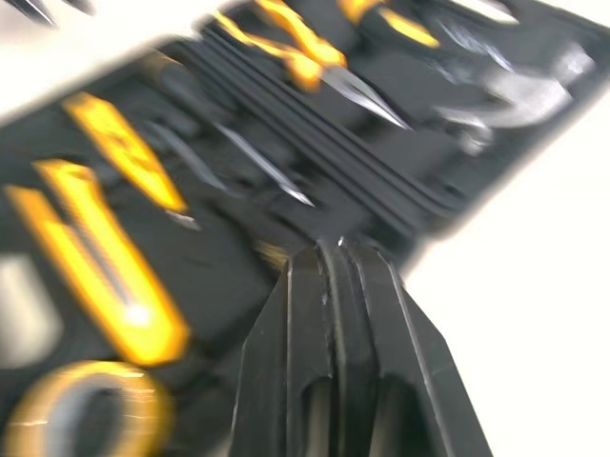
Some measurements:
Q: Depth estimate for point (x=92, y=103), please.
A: 245 millimeters
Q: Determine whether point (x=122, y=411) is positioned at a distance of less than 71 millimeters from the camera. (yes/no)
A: no
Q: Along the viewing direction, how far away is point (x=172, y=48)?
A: 268 millimeters
